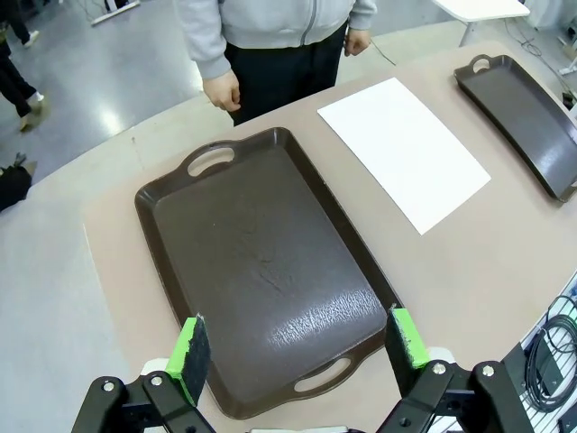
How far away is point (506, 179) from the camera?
54.3 centimetres

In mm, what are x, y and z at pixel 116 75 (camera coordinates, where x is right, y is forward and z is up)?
(-1223, 1974, 1010)

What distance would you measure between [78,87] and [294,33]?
211.1cm

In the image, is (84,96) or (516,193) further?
(84,96)

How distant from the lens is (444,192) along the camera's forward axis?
52.8 cm

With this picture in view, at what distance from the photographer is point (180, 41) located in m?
2.103

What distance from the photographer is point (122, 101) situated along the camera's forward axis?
185.6cm

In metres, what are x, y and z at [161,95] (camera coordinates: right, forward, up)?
(-0.790, 1.868, 0.763)

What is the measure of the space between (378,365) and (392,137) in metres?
0.398

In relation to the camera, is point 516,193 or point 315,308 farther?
point 516,193

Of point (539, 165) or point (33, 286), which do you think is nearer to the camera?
point (539, 165)

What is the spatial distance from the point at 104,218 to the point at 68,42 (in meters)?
2.916

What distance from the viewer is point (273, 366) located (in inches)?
16.33

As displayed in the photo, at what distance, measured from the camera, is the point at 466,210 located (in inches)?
20.25

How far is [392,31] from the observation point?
216.7 centimetres

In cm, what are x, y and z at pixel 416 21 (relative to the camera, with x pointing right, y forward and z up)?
(110.7, 225.3, 164.3)

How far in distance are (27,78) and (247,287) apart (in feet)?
10.129

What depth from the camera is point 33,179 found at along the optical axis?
1.616 metres

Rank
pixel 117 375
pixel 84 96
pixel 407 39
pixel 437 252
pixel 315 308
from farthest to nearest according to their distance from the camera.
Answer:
1. pixel 407 39
2. pixel 84 96
3. pixel 117 375
4. pixel 437 252
5. pixel 315 308

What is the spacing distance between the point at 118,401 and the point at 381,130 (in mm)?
595

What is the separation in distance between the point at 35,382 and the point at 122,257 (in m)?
1.448

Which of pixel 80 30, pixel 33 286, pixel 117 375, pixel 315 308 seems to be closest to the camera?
pixel 315 308

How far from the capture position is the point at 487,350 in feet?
1.367
